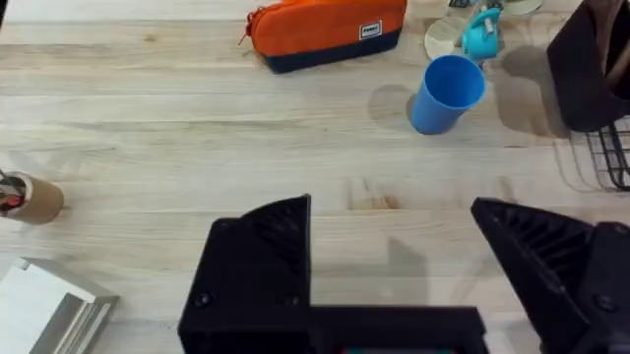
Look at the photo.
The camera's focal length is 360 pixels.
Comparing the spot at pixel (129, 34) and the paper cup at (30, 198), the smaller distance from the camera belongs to the paper cup at (30, 198).
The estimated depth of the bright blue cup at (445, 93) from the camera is 509 mm.
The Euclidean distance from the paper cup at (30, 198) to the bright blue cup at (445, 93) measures 572 mm.
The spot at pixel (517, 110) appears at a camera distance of 544 mm.
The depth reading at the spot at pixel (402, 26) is 549 mm.
